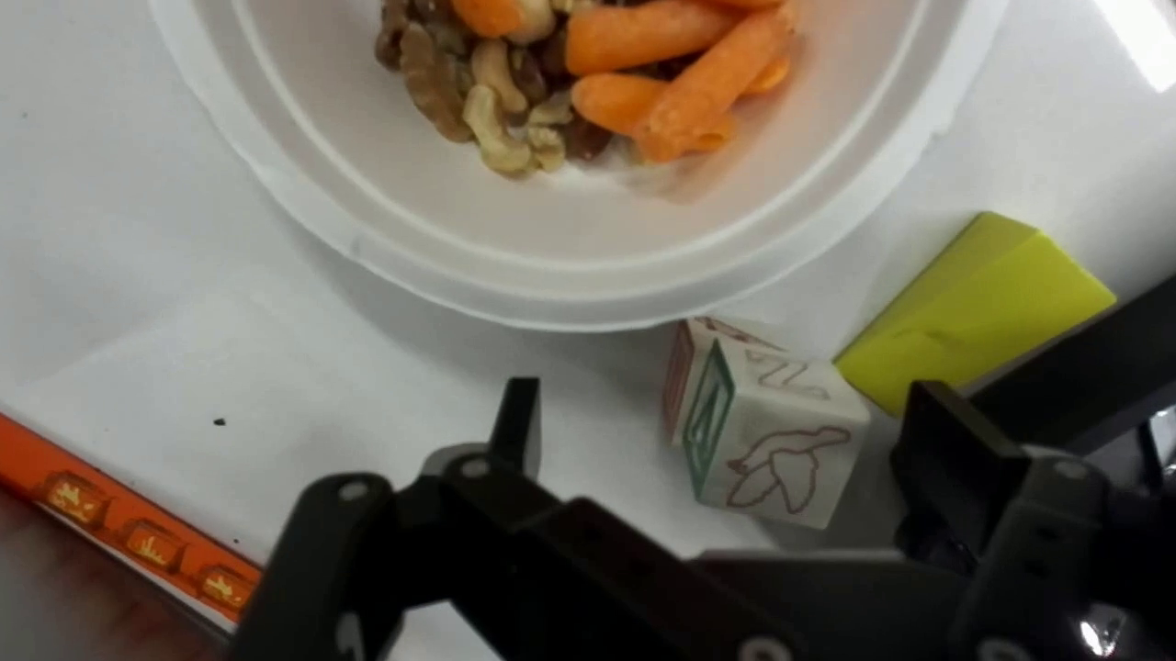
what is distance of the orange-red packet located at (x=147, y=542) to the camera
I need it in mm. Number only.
218
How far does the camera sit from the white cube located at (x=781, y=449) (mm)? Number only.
142
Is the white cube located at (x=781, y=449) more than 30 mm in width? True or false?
True
